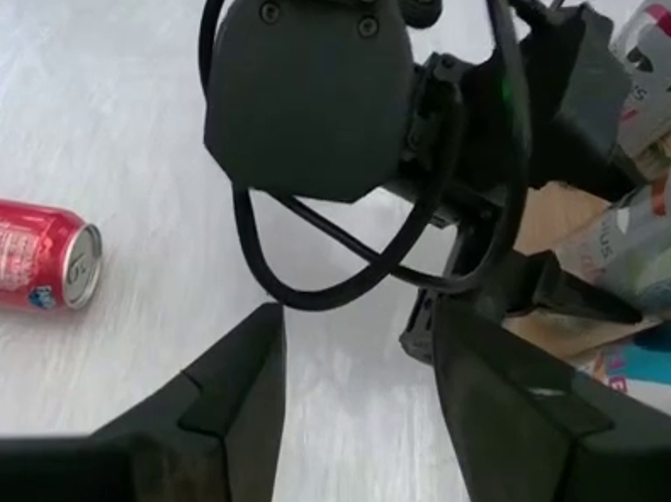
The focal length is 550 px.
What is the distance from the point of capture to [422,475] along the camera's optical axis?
0.35m

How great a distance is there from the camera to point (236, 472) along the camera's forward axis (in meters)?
0.06

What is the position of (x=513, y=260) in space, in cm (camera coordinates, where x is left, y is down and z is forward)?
(-7.7, 0.4, 24.5)

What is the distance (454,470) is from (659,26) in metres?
0.27

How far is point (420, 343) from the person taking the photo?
26.0 cm

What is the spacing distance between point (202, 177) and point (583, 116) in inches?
11.30

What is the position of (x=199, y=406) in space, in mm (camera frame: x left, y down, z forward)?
(16, 19, 66)

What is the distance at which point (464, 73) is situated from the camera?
0.702 feet

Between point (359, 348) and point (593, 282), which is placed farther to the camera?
point (359, 348)

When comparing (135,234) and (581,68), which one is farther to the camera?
(135,234)

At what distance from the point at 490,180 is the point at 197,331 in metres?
0.23

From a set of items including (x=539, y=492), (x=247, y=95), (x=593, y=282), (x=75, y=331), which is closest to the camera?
(x=539, y=492)

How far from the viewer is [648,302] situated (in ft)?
0.87

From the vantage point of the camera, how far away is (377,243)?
1.316ft

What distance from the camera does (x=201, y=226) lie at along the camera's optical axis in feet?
1.32

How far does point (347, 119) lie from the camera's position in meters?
0.16

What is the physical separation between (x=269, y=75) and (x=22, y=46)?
382 mm

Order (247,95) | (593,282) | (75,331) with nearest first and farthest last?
(247,95)
(593,282)
(75,331)

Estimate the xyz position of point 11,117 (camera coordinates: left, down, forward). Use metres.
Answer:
(0.247, -0.102, 0.405)

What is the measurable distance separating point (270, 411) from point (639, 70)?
28.1 cm

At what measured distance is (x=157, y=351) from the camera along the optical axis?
0.36 meters

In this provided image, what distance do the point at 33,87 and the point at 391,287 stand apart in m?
0.32
